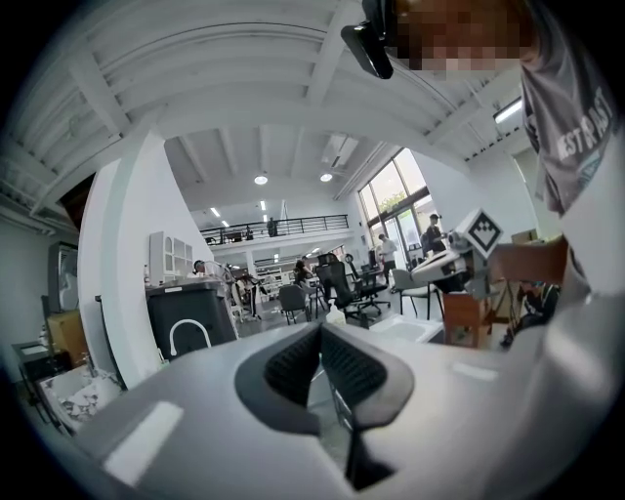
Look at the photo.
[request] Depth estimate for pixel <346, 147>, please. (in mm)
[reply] around 4940 mm
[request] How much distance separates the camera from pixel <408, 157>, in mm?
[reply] around 4211 mm
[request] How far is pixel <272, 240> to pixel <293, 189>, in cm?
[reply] around 275.2 cm
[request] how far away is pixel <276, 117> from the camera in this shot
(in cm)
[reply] around 109.3 cm
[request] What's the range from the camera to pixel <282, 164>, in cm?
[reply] around 612.4 cm
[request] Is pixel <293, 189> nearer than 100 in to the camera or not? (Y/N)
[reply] N
